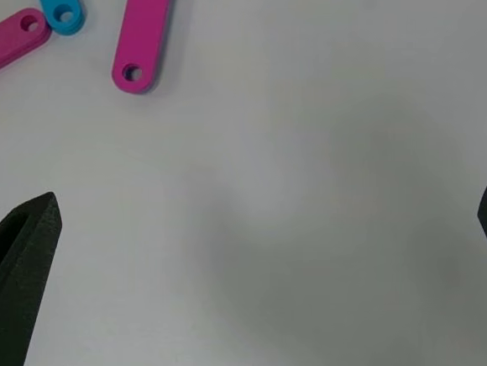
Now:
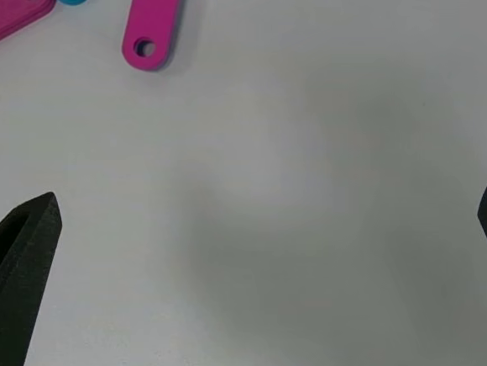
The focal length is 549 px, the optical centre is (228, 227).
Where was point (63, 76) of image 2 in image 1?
[58, 100]
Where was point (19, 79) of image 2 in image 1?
[19, 103]
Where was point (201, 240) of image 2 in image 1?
[186, 247]
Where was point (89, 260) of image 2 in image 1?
[83, 268]
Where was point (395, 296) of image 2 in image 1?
[366, 296]
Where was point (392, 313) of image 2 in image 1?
[363, 311]
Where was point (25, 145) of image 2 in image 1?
[24, 163]
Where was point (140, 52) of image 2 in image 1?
[129, 77]
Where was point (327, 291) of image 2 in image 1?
[303, 292]
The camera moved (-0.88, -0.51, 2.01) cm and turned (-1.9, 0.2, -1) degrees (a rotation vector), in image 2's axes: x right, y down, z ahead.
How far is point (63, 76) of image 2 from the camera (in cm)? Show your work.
Same point in image 1: (58, 100)
Lens distortion: small
Corrected for the turn = (58, 100) rotated by (1.9, -0.2, 1) degrees = (57, 78)
Disparity in x = 57 - 63 = -6 px, too small to triangulate
Depth: about 24.9 cm
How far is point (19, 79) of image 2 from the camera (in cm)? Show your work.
Same point in image 1: (19, 103)
Lens distortion: small
Corrected for the turn = (19, 103) rotated by (1.9, -0.2, 1) degrees = (17, 80)
Disparity in x = 17 - 19 = -2 px, too small to triangulate
Depth: about 25.0 cm
